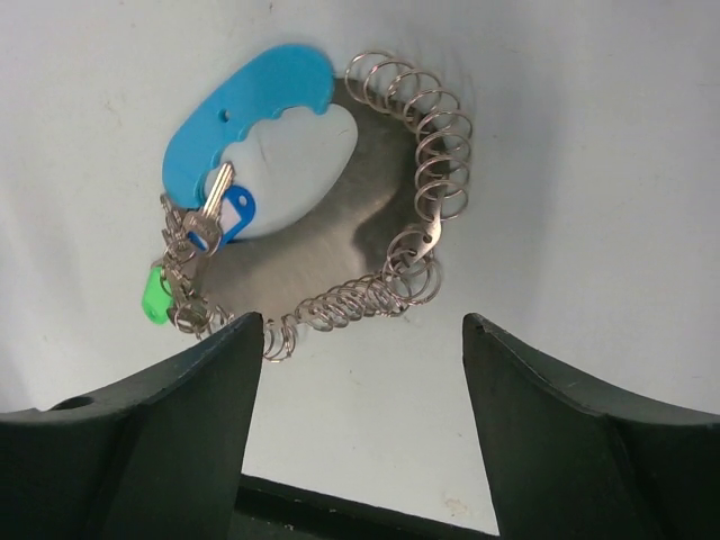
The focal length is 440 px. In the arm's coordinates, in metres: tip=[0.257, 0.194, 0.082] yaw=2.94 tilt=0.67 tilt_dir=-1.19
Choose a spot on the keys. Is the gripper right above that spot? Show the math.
Keys: at (206, 221)
Where the gripper would land: (420, 264)
Gap right in the picture ≈ -0.121 m
Gap up in the picture ≈ 0.012 m
Picture right, in the arm's axes = (cos(yaw), sin(yaw)) = (cos(2.94), sin(2.94)) = (-0.980, 0.200)
Picture up, in the arm's axes = (-sin(yaw), cos(yaw)) = (-0.200, -0.980)
Move = gap right · picture right + gap up · picture up = -0.121 · (-0.980, 0.200) + 0.012 · (-0.200, -0.980) = (0.116, -0.036) m
New position = tip + move = (0.257, 0.194) + (0.116, -0.036) = (0.373, 0.158) m
Distance to move = √(0.116² + (-0.036)²) = 0.121 m
Lined up (within 0.02 m)? 0.121 ≥ 0.02, so no
